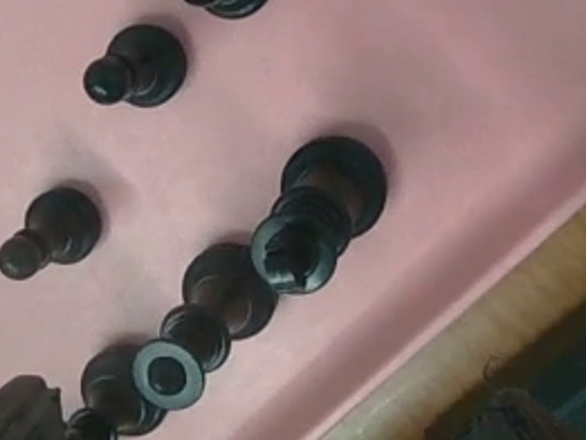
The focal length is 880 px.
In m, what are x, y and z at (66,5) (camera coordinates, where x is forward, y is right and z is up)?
(0.166, -0.044, 0.042)

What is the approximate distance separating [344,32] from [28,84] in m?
0.07

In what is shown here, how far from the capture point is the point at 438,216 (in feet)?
0.54

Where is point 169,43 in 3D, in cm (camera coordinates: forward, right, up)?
(16.1, -2.3, 3.3)

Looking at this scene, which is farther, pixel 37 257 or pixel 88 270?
pixel 88 270

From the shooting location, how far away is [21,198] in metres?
0.18

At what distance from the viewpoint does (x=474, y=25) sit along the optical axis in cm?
15.1

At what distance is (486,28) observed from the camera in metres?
0.15

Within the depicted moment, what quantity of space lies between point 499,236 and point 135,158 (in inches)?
2.79

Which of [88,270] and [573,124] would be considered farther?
[88,270]

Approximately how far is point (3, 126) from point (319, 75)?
2.66 inches

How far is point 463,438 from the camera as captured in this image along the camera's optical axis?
0.552ft

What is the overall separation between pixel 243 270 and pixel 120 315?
3.2cm

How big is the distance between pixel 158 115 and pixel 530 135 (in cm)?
7.0

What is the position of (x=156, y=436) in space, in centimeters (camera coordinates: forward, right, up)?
(19.3, -2.9, -4.6)

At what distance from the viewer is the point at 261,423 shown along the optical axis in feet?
0.61

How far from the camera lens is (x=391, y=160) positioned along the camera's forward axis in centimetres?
16.2

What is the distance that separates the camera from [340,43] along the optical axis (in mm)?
157

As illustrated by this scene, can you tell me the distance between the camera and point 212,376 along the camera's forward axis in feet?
0.61

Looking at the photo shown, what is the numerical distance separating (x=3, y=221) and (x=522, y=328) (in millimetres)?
107

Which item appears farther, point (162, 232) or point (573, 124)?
point (162, 232)
